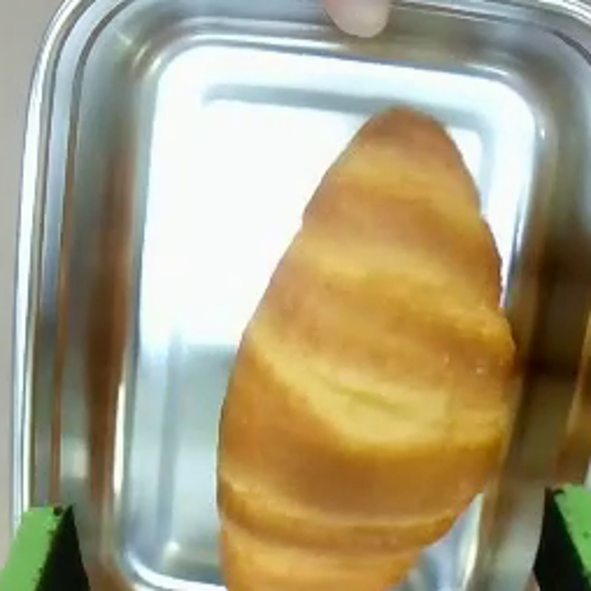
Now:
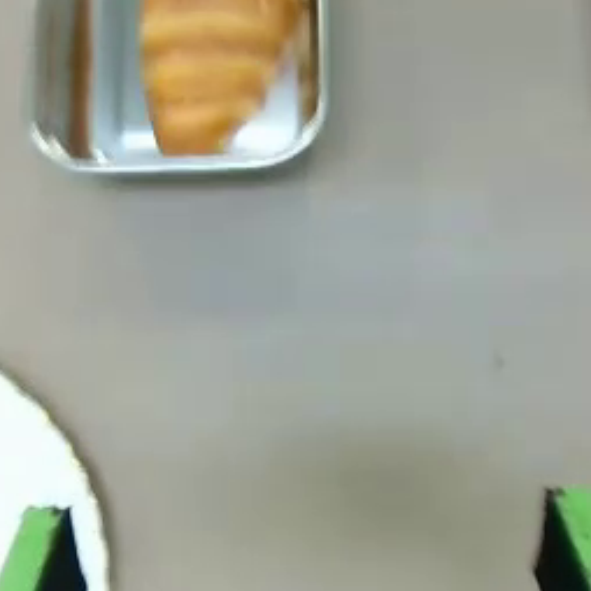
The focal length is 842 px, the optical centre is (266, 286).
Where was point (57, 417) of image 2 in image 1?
out of view
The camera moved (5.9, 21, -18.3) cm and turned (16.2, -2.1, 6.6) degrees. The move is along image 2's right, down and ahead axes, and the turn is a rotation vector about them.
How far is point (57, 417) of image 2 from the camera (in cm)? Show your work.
Same point in image 1: out of view, so can't triangulate
Depth ≈ 38.2 cm
